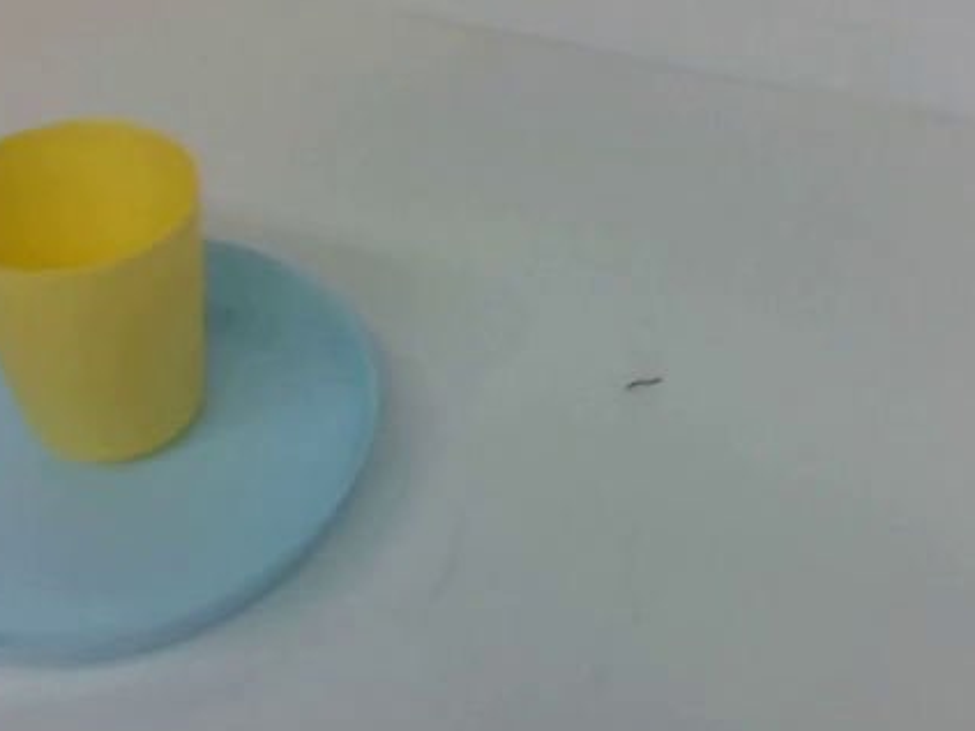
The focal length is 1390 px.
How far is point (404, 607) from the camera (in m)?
0.417
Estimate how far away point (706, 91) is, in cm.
59.2
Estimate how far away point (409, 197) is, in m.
0.552
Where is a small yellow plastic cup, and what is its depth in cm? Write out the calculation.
Position in the image: (65, 222)
Endpoints: (61, 124), (83, 460)
Apparent size = √((83 - 61)² + (460 - 124)²) = 337 px
Actual size ≈ 10.5 cm
Depth = focal length × actual size / apparent size = 1390 × 10.5 / 337 = 43.3 cm
